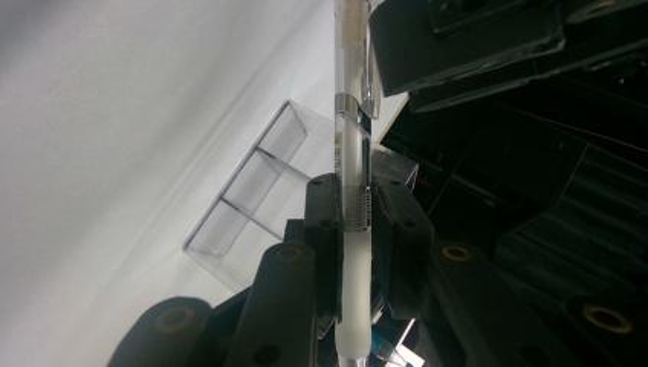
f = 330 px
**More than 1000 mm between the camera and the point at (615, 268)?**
yes

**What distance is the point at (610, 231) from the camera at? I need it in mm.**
The depth is 2601 mm.

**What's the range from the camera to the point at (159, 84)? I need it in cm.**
14.1 cm.

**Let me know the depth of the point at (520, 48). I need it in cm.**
Maybe 7.5 cm.

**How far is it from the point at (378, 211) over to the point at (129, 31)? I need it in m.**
Straight line: 0.109 m.

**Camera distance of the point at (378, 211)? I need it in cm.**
Close to 8.9 cm.

